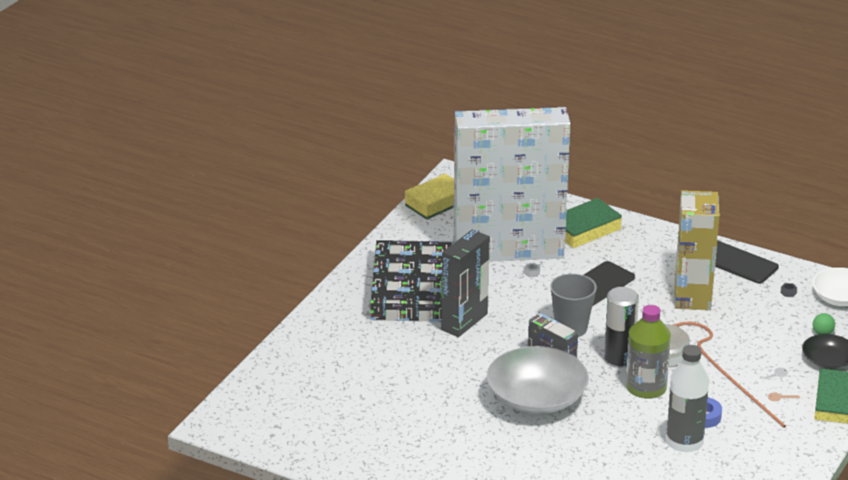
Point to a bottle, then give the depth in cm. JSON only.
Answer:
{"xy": [648, 355], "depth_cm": 406.0}

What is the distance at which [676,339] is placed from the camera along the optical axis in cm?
419.0

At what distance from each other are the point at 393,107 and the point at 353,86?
144 mm

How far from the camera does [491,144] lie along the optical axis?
14.133 feet

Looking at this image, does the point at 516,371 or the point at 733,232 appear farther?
the point at 733,232

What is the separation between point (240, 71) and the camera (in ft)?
20.549

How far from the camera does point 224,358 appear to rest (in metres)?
5.246

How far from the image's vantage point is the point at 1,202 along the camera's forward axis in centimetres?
574.9

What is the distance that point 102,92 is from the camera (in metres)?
6.173

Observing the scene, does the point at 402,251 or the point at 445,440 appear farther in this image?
the point at 402,251

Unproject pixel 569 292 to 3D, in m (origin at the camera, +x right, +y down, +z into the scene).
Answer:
(0.250, 0.090, 4.271)

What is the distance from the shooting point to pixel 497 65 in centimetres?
629.5

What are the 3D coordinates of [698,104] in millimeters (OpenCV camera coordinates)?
(679, -335, 6137)

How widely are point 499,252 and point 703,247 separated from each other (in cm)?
39.0

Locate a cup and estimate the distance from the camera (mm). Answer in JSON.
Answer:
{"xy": [573, 301], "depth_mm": 4196}

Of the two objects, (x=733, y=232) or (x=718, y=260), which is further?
(x=733, y=232)

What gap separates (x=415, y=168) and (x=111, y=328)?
3.032 ft

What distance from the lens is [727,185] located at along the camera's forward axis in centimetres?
582.6

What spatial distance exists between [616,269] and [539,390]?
383 mm
